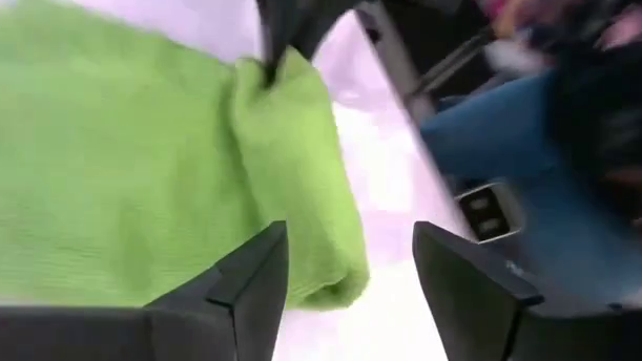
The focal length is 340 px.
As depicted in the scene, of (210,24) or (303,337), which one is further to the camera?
(210,24)

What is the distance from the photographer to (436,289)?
0.09 meters

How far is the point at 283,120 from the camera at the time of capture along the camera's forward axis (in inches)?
7.04

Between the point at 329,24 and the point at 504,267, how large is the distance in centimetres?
17.3

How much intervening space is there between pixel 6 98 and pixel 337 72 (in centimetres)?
20.5

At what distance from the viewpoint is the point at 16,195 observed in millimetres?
130

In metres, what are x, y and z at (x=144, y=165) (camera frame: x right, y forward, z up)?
(-0.084, 0.161, 0.007)

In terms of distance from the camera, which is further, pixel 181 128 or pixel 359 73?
pixel 359 73

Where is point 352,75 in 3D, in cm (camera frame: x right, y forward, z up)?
(2.6, 28.6, 8.8)

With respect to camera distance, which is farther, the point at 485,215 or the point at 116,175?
the point at 485,215

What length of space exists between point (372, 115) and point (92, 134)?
0.634 feet

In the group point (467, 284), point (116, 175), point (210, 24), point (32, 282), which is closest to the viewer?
point (467, 284)

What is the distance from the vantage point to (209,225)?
0.547ft

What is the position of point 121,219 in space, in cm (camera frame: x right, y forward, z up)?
(-8.6, 14.6, -1.7)

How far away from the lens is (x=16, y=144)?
0.454 ft

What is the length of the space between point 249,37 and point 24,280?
0.641ft

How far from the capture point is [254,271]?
70 millimetres

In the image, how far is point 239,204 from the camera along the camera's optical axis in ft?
0.58

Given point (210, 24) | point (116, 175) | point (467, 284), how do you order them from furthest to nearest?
1. point (210, 24)
2. point (116, 175)
3. point (467, 284)

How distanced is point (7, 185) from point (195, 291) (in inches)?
4.75

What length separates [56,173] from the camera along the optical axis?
0.461 ft

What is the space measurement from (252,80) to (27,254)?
136 mm

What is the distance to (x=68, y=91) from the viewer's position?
0.520 feet
